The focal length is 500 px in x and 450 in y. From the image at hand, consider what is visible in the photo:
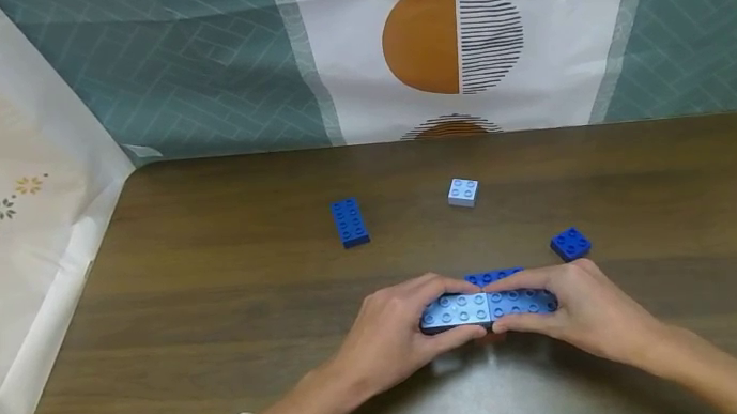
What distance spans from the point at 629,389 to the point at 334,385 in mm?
281

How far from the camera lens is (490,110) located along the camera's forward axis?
2.103ft

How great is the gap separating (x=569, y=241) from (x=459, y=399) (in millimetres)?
219

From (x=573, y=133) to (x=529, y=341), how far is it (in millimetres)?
322

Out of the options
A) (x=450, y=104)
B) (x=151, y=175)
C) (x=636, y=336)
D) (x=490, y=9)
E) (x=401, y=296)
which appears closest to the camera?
(x=636, y=336)

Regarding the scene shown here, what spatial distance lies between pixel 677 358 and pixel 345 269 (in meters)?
0.362

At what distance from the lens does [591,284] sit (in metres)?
0.386

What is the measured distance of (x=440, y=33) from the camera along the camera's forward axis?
540 mm

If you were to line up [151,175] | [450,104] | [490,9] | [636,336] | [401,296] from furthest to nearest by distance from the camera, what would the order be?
[151,175], [450,104], [490,9], [401,296], [636,336]

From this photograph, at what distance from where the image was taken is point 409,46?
557 millimetres

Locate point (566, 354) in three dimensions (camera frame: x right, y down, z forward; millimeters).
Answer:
(201, 166, 488)

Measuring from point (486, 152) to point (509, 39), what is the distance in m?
0.174

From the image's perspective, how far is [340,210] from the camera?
624 millimetres

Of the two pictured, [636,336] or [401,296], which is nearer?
[636,336]

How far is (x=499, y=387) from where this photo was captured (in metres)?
0.482

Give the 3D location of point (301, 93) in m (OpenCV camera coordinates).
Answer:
(-0.079, -0.152, 0.630)

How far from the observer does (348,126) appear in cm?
67.2

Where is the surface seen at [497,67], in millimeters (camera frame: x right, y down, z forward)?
(147, -177, 569)

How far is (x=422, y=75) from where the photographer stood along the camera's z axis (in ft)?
1.913

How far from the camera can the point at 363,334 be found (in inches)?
17.20

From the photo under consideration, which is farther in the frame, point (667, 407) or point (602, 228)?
point (602, 228)

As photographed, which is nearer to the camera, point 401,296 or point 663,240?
point 401,296

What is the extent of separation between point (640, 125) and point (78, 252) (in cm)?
74.5
